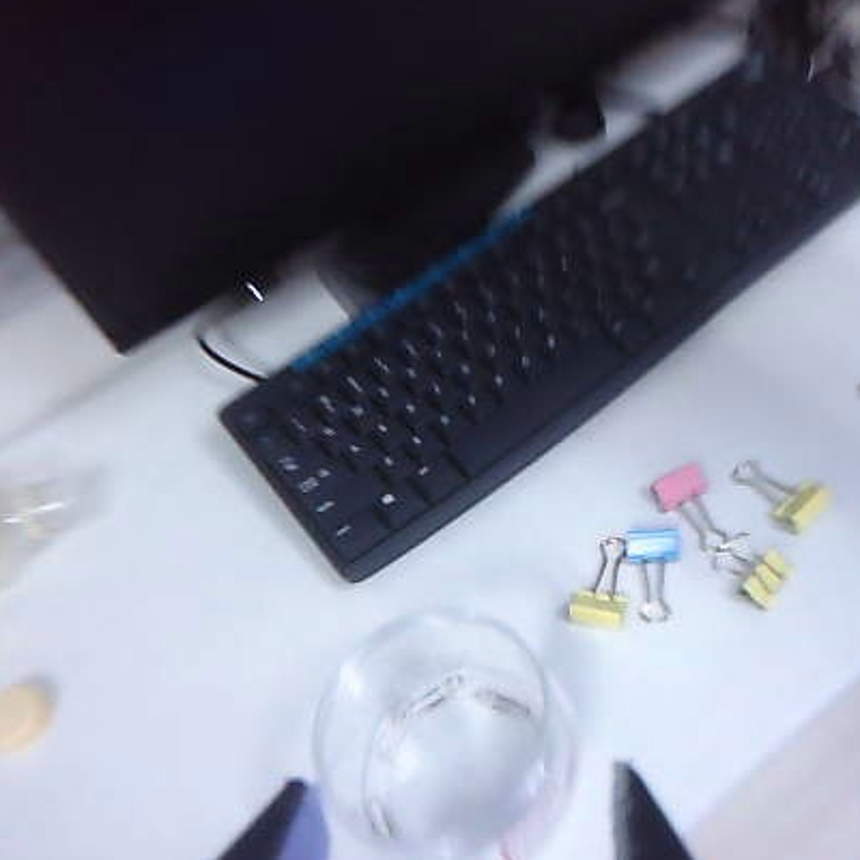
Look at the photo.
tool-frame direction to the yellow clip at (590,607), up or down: Down.
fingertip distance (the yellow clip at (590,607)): 0.383 meters.
